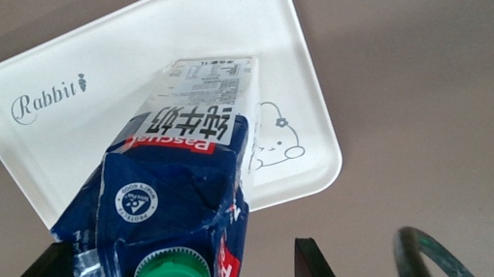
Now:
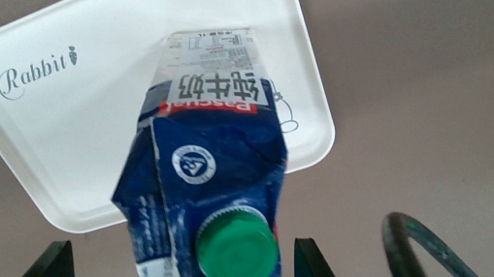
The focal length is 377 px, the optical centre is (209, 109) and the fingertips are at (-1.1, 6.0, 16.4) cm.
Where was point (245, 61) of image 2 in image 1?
[231, 94]
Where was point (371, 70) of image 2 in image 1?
[377, 95]
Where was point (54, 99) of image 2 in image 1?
[65, 124]
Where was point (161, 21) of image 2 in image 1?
[166, 49]
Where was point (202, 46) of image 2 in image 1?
[199, 76]
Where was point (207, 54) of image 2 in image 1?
[200, 84]
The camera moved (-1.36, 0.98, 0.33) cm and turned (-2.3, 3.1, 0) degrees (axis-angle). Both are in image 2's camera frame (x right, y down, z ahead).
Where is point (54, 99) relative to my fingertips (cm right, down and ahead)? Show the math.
Match in image 1: (65, 124)
Lens distortion: small
Without the rotation = (65, 124) rotated by (2.3, -3.1, 0) degrees = (41, 109)
Parallax in x = 41 - 54 = -13 px
Pixels from centre = 41 - 209 = -168 px
Depth = (focal length * move right - pixels from centre * move ahead) / parallax = (377 * (-1.36) - (-168) * 0.33) / (-13) = (-512.72 - (-55.44)) / (-13) = -457.28 / (-13) = 35.2 cm
Right of the camera = (x - centre x) * depth / focal length = (54 - 209) * 35.2 / 377 = -14.5 cm
Down from the camera = (y - centre y) * depth / focal length = (99 - 109) * 35.2 / 377 = -0.9 cm
Offset = (right, down, depth) - fingertips = (-14.5, -0.9, 35.2) - (-1.1, 6.0, 16.4) = (-13.4, -6.9, 18.8) cm
Between the fingers? no
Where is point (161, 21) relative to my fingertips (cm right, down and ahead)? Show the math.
Match in image 1: (166, 49)
Lens distortion: small
Without the rotation = (166, 49) rotated by (2.3, -3.1, 0) degrees = (145, 33)
Parallax in x = 145 - 161 = -16 px
Pixels from centre = 145 - 209 = -64 px
Depth = (focal length * move right - pixels from centre * move ahead) / parallax = (377 * (-1.36) - (-64) * 0.33) / (-16) = (-512.72 - (-21.12)) / (-16) = -491.6 / (-16) = 30.7 cm
Right of the camera = (x - centre x) * depth / focal length = (161 - 209) * 30.7 / 377 = -3.9 cm
Down from the camera = (y - centre y) * depth / focal length = (21 - 109) * 30.7 / 377 = -7.2 cm
Offset = (right, down, depth) - fingertips = (-3.9, -7.2, 30.7) - (-1.1, 6.0, 16.4) = (-2.8, -13.2, 14.3) cm
Between the fingers? no
